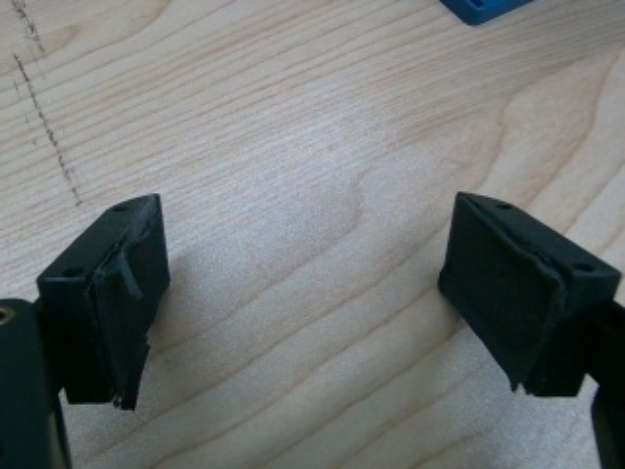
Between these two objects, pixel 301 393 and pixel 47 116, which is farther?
pixel 47 116

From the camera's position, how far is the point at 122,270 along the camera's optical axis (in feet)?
0.23

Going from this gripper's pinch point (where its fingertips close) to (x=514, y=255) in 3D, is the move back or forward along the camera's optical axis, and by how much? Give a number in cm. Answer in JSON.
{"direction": "back", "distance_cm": 3.2}

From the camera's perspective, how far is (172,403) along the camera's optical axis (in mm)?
94

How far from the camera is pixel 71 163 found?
0.386 ft

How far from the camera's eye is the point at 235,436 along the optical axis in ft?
0.30

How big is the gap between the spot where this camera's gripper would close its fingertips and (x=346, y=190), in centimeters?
2.1

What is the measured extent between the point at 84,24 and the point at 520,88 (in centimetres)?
15.0

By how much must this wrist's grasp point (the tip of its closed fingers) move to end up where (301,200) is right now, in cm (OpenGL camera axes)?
(0.1, 0.5, -1.2)

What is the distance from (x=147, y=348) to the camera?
93 mm

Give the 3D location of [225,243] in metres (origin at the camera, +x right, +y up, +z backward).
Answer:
(-0.023, -0.002, -0.112)

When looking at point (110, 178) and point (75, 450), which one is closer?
point (75, 450)

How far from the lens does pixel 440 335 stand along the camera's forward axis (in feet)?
0.35

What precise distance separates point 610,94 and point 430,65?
0.06m

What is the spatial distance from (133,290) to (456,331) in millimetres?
76

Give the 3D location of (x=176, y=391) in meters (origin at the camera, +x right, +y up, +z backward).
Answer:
(-0.031, -0.036, -0.095)

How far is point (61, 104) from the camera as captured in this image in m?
0.13

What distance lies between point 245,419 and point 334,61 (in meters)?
0.11

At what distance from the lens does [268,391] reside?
3.81 inches

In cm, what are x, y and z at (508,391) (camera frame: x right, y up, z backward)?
(4.5, -3.7, -10.2)

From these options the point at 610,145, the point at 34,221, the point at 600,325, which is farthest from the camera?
the point at 610,145

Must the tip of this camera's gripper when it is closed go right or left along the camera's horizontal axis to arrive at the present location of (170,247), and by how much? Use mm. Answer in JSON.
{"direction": "left", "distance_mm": 34}

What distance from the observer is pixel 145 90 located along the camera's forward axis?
131 millimetres

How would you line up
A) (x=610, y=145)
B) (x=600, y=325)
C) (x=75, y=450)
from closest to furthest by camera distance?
1. (x=600, y=325)
2. (x=75, y=450)
3. (x=610, y=145)

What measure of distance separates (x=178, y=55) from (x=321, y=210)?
74mm

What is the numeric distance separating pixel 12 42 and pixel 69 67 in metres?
0.02

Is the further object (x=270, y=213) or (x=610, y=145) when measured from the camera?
(x=610, y=145)
